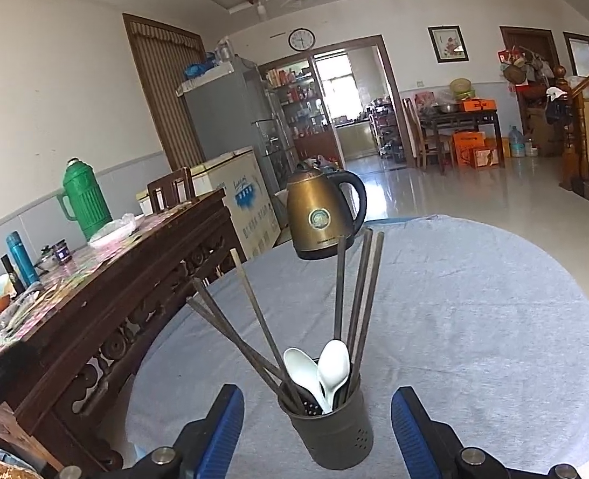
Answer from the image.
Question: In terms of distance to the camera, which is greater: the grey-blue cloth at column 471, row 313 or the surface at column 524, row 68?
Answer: the surface at column 524, row 68

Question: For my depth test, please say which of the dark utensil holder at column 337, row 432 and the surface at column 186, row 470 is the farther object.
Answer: the dark utensil holder at column 337, row 432

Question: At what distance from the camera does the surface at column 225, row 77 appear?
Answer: about 2.91 metres

